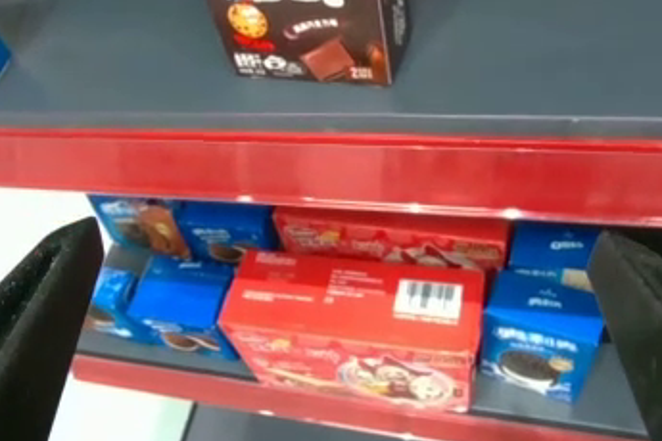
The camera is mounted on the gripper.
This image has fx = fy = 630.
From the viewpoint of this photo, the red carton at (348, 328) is 57 cm away.
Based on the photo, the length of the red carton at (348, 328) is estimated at 24 cm.
